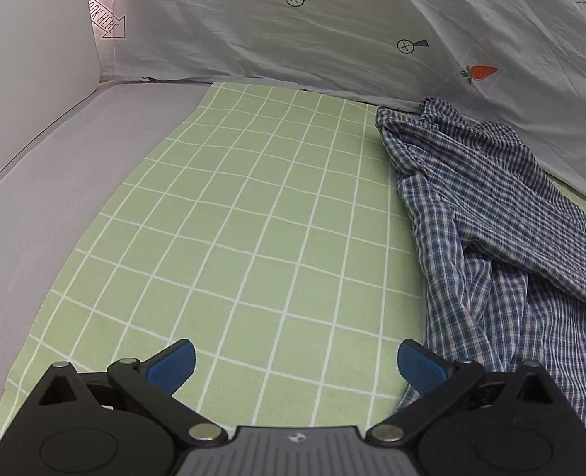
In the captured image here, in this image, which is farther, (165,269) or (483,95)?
(483,95)

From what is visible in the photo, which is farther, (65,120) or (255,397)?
(65,120)

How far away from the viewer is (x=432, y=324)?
0.690ft

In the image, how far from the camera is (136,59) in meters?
0.489

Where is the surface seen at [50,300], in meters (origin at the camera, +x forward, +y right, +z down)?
(0.207, -0.215, 0.048)

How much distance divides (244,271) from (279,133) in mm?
214

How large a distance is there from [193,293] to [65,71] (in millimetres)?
533

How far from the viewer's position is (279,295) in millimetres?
236

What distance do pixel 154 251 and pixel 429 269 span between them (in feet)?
0.766

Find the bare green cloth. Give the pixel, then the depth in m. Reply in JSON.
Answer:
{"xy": [235, 237], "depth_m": 0.269}

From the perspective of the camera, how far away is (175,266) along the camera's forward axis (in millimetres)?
244

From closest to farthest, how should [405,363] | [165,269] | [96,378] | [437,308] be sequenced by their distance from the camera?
1. [96,378]
2. [405,363]
3. [437,308]
4. [165,269]

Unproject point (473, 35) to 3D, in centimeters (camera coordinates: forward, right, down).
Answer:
(35.1, 28.1, -33.3)

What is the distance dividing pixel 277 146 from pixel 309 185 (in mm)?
79

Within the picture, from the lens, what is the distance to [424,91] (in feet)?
1.504

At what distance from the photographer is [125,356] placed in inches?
7.47

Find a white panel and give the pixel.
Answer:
(19, 92)

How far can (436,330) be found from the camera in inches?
8.07

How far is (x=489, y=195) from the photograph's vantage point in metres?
0.302
